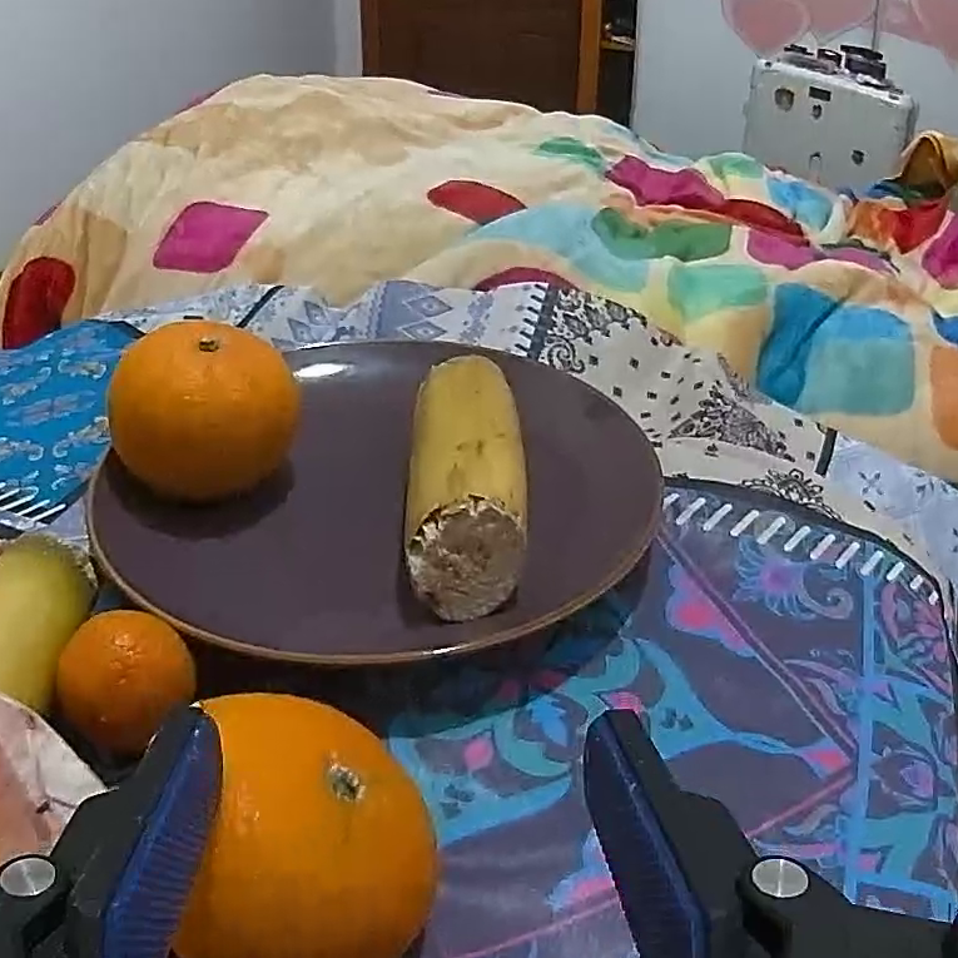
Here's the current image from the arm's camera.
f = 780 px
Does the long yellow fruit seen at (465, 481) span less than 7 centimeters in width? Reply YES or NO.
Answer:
YES
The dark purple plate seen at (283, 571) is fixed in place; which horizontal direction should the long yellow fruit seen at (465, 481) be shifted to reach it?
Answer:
left
